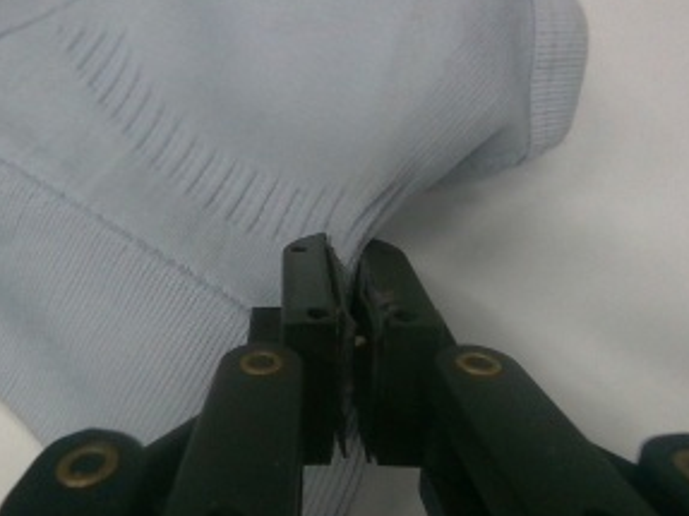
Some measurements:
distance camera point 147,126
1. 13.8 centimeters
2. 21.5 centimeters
1

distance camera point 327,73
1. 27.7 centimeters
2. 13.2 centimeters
2

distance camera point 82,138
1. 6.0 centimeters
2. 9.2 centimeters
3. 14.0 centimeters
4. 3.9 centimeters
3

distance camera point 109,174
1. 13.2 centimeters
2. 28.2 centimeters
1

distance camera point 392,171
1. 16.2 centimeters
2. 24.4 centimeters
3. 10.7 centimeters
3

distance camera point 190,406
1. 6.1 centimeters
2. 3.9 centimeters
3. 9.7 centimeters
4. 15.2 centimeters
3

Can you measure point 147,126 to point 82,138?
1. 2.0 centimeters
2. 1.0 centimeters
1

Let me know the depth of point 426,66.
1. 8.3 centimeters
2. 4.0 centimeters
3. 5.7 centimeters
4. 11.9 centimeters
4

